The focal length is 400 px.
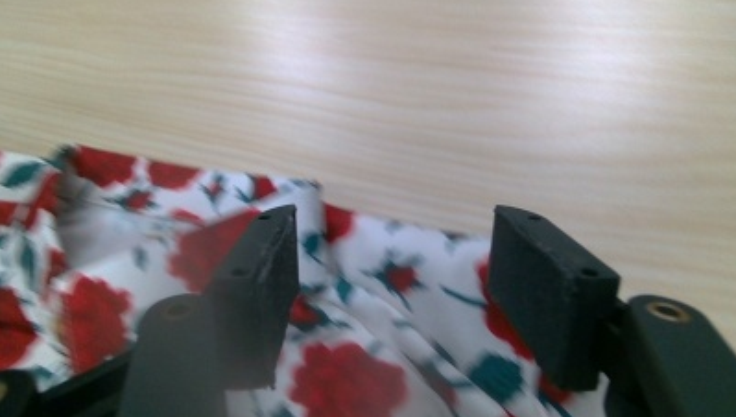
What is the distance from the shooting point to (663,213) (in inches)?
6.76

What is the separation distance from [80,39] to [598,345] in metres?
0.383

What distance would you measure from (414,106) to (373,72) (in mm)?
38

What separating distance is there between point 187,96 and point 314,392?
200 millimetres

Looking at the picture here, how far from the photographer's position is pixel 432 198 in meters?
0.189

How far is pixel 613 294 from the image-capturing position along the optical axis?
70 mm

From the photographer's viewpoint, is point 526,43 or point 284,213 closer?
point 284,213

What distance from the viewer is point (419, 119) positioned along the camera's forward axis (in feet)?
0.709

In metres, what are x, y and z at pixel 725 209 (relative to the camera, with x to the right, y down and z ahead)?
(0.149, 0.000, 0.170)

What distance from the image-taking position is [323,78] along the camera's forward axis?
24.3cm

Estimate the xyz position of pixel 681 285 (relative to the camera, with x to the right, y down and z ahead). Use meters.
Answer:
(0.120, 0.029, 0.155)

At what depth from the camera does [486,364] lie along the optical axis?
12.7cm

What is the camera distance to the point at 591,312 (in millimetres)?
71

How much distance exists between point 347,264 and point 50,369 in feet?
0.399

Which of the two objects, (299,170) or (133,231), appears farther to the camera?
(299,170)

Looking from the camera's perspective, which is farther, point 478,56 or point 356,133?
point 478,56

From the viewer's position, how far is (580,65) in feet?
0.735

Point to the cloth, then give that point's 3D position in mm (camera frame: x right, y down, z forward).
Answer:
[366, 377], at (-1, 57, 135)
